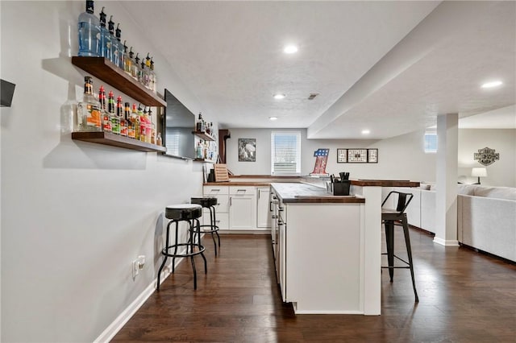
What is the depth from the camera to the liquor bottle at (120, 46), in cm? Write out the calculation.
Edge pixels: (119, 24), (120, 68)
Physical size across the view ≈ 26.9 cm
Size in pixels = √((120 - 119)² + (68 - 24)²) = 44 px
Focal length ≈ 260 px
Depth = focal length × physical size / size in pixels = 260 × 26.9 / 44 = 159.0 cm
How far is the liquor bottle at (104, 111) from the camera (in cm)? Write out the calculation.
Edge pixels: (102, 86), (107, 131)
Physical size across the view ≈ 25.0 cm
Size in pixels = √((107 - 102)² + (131 - 86)²) = 45 px
Depth = focal length × physical size / size in pixels = 260 × 25.0 / 45 = 144.4 cm
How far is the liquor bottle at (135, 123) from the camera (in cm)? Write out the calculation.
Edge pixels: (134, 103), (135, 138)
Physical size across the view ≈ 24.3 cm
Size in pixels = √((135 - 134)² + (138 - 103)²) = 35 px
Depth = focal length × physical size / size in pixels = 260 × 24.3 / 35 = 180.5 cm
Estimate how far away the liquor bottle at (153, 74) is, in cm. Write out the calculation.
Edge pixels: (152, 57), (155, 91)
Physical size across the view ≈ 27.2 cm
Size in pixels = √((155 - 152)² + (91 - 57)²) = 34 px
Depth = focal length × physical size / size in pixels = 260 × 27.2 / 34 = 208.0 cm
